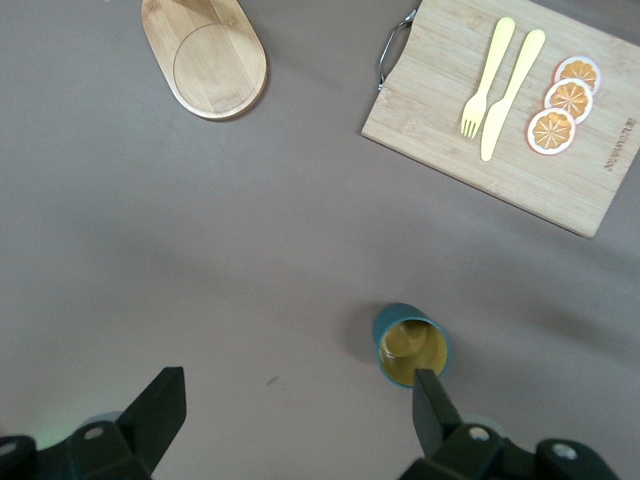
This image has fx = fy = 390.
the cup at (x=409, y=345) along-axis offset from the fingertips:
35.3 cm
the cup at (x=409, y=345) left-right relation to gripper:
right
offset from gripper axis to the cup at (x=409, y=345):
right: 12.7 cm / down: 10.6 cm
